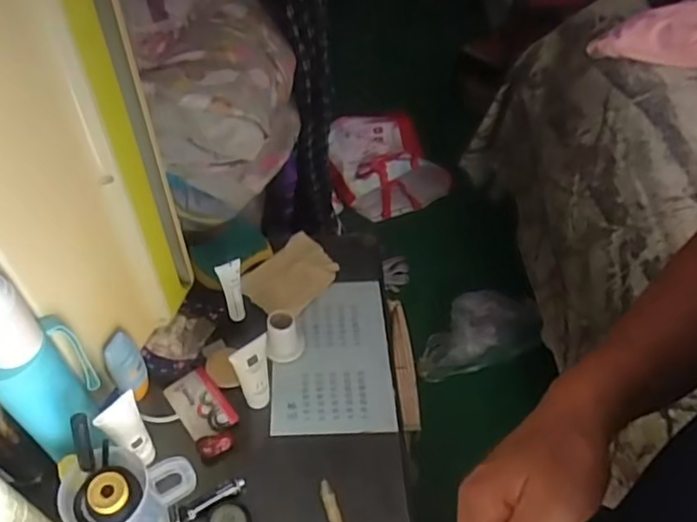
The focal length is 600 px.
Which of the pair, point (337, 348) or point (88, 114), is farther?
point (337, 348)

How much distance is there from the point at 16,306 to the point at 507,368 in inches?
55.01

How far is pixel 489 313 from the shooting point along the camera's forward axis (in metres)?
1.738

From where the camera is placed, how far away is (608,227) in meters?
1.240

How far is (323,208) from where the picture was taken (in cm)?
103.9

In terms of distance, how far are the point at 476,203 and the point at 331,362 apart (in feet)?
4.317

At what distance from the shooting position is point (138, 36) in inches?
24.34

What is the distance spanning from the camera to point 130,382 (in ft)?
2.129

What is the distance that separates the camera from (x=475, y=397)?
5.267 ft

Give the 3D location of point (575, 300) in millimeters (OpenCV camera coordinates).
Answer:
(471, 83, 1314)

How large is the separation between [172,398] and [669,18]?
4.212ft

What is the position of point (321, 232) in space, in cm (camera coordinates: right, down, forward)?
(-5.1, -5.0, 107.8)

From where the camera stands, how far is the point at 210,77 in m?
0.643

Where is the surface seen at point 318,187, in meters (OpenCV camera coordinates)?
(-0.052, -0.120, 0.989)

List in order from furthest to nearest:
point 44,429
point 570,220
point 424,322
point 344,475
1. point 424,322
2. point 570,220
3. point 344,475
4. point 44,429

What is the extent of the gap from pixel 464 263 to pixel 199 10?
4.424 ft

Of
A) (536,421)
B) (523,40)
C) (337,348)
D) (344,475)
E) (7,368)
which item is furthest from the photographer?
(523,40)

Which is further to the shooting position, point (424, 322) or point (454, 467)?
point (424, 322)

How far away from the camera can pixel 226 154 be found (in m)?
0.658

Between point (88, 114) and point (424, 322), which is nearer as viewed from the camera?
point (88, 114)

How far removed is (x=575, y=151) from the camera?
1392mm

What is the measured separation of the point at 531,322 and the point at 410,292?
359mm

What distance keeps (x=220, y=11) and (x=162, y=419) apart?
1.600ft
